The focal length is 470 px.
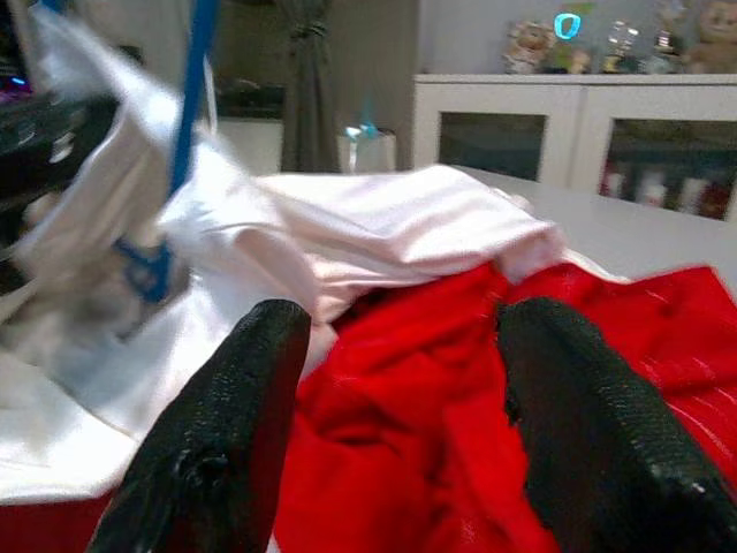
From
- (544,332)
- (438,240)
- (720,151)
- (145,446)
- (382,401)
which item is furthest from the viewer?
(720,151)

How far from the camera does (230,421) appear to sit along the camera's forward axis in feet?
0.203

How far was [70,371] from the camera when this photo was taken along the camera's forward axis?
0.682ft

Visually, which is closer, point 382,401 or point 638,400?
point 638,400

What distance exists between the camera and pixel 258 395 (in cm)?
6.7

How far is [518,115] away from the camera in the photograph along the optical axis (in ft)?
3.350

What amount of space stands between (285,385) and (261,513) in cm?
2.0

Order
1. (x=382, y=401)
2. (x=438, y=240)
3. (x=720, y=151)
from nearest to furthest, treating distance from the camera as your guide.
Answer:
(x=382, y=401), (x=438, y=240), (x=720, y=151)

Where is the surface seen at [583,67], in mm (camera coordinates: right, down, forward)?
(543, -514, 1152)

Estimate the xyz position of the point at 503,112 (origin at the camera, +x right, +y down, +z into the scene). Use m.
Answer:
(0.306, -0.357, 1.030)

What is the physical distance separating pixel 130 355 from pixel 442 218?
17.5 cm

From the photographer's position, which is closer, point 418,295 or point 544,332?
point 544,332

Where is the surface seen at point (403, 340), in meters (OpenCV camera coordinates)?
(0.016, 0.030, 0.205)

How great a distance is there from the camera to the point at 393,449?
17.1 centimetres

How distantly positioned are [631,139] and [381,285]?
945 mm

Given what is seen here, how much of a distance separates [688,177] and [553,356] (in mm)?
1100

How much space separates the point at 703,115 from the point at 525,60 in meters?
0.491

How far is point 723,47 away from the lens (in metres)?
1.043

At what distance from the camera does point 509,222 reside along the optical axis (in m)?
0.263

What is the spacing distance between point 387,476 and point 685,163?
3.461 feet

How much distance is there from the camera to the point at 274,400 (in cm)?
7.2

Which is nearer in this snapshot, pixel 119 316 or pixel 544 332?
pixel 544 332

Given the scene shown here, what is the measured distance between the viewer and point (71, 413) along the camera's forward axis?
7.80 inches
